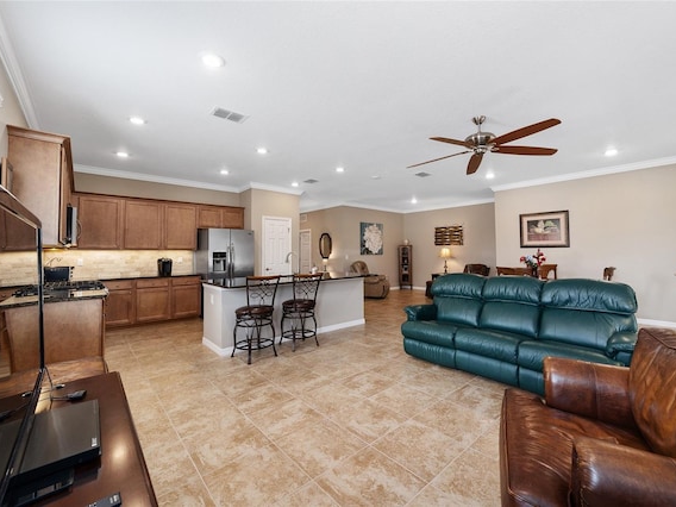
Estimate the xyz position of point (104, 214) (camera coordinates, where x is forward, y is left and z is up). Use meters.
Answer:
(5.46, 3.97, 0.66)

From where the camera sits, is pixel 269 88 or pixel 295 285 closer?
pixel 269 88

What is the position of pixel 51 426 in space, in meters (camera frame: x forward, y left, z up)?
(1.03, 0.92, -0.56)

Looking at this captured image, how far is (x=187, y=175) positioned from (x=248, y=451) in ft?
17.2

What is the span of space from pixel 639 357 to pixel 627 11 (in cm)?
215

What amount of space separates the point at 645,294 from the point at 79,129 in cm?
870

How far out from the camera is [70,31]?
2.22 meters

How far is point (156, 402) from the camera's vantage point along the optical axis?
2.82 metres

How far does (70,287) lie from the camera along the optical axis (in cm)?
375

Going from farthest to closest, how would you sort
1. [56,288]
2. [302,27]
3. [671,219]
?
[671,219], [56,288], [302,27]

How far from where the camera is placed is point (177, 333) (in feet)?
16.8

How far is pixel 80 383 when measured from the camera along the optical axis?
1.52m

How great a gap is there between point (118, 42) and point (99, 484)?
276 cm

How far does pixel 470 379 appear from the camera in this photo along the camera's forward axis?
317 centimetres

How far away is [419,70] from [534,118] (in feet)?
5.72

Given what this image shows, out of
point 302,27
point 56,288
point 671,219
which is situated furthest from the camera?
point 671,219

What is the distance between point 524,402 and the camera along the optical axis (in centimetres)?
169

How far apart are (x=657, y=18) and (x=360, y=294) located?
4615mm

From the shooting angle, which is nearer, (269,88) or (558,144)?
(269,88)

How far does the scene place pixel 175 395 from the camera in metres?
2.95

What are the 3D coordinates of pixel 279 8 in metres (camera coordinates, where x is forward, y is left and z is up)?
(1.98, 0.37, 1.54)

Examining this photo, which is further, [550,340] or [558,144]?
[558,144]

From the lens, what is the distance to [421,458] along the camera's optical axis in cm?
200
